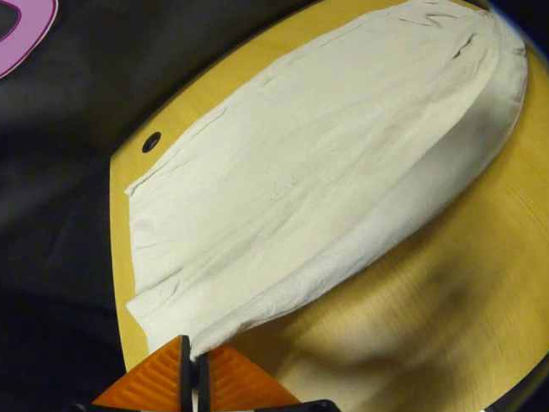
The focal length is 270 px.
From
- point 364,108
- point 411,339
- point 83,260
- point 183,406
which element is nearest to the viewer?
point 183,406

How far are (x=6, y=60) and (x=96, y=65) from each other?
0.197 metres

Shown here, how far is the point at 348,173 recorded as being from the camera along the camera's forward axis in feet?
0.728

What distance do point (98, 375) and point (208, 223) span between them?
67.8 cm

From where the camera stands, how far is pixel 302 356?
0.163 metres

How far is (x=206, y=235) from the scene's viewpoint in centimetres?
26.6

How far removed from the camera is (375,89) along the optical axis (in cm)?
25.9

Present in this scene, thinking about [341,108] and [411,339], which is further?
[341,108]

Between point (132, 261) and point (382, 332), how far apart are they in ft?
0.990

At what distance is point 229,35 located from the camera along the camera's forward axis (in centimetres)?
52.5

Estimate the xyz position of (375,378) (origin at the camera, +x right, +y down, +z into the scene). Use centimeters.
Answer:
(7.8, 12.1, 13.4)

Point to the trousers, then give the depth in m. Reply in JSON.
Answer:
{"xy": [323, 172], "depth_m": 0.236}

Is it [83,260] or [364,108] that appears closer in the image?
[364,108]

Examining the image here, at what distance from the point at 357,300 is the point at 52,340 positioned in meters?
0.796

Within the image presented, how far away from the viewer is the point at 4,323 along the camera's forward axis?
0.359 meters

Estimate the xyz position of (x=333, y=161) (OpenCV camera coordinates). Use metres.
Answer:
(0.055, -0.045, 0.238)

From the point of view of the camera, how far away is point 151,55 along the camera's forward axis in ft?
1.473

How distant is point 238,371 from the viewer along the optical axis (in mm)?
102

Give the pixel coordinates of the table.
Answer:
(466,314)
